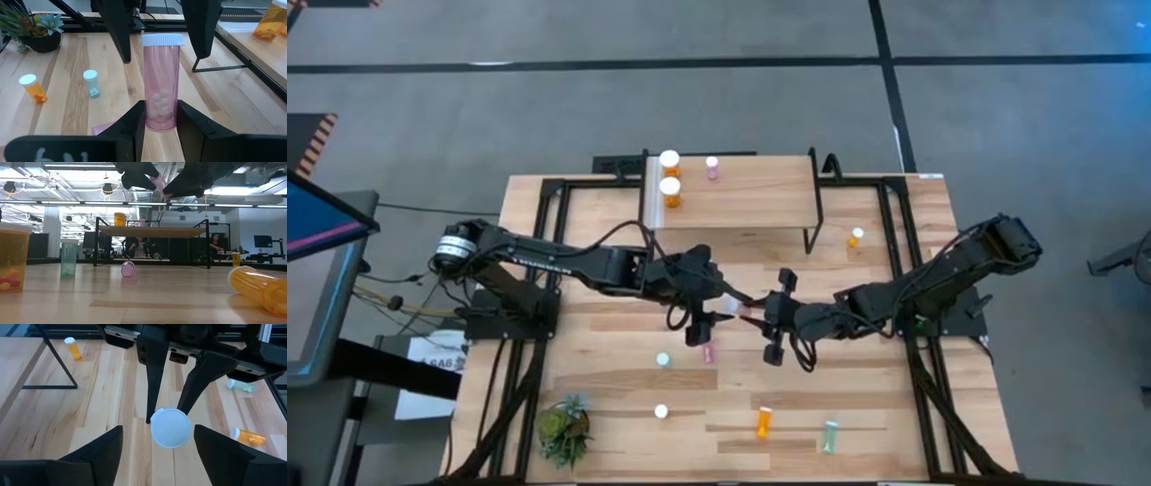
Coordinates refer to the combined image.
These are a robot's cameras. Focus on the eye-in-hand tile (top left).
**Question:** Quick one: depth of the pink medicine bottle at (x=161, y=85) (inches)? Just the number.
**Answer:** 3.6

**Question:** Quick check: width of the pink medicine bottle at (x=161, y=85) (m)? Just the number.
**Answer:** 0.023

